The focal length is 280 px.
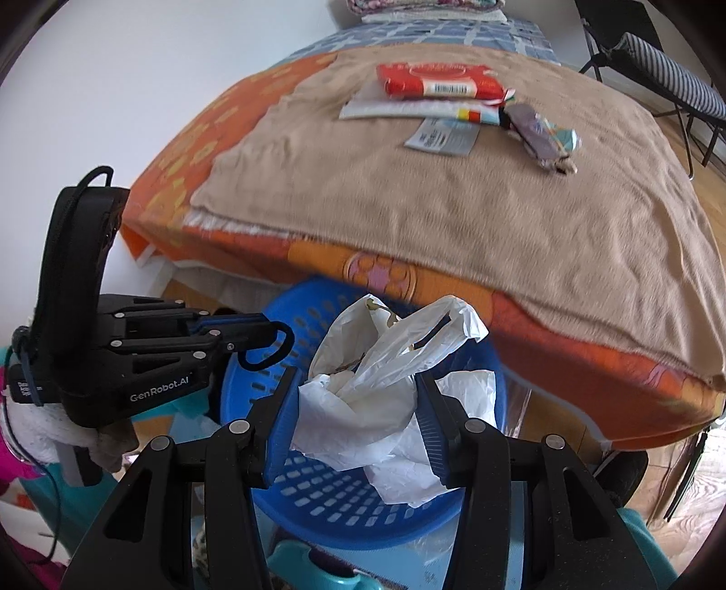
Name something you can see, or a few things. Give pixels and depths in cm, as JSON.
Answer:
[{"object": "tan blanket", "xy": [453, 191], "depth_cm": 19.5}, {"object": "crumpled white plastic bag", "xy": [386, 363], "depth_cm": 11.1}]

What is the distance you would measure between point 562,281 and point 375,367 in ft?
0.464

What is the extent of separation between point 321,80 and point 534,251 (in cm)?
45.1

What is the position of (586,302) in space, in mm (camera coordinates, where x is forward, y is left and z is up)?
(139, -153, 0)

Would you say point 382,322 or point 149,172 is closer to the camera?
point 382,322

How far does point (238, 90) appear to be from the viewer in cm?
59.7

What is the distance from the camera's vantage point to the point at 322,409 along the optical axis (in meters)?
0.109

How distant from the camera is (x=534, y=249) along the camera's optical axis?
6.36 inches

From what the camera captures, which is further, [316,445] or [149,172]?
[149,172]

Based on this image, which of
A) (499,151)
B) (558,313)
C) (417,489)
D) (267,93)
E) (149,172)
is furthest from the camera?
(149,172)

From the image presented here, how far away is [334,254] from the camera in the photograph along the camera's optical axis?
0.684 feet

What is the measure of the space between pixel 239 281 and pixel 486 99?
634 mm

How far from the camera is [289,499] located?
0.207 m

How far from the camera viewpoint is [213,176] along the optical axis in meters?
0.317

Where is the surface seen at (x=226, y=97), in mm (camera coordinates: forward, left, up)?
(608, 396, 616)

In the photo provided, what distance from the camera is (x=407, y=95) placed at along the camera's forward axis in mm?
231

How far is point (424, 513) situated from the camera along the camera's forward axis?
17.0 cm

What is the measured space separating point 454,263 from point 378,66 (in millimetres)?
266
